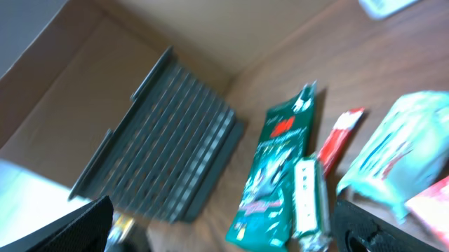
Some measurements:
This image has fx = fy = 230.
Assuming the packet at 396,165 and the red stick sachet at 348,119 were identical in real size, which would cover fewer pixels, the red stick sachet at 348,119 or the packet at 396,165?
The red stick sachet
If depth keying removed only the more distant of the packet at 396,165 and the red stick sachet at 348,119, would the red stick sachet at 348,119 disappear from the picture?
Yes
If this photo were cut into a left photo and a right photo, which one, left or right, would the packet at 396,165 mostly be missing from?
Left
To place a caption next to the red stick sachet at 348,119 outside the gap between the red stick sachet at 348,119 and the gripper, should it sit to the left or right of the red stick sachet at 348,119?
Right
Would the packet at 396,165 survive a crop that discards everything to the left of the gripper?
Yes
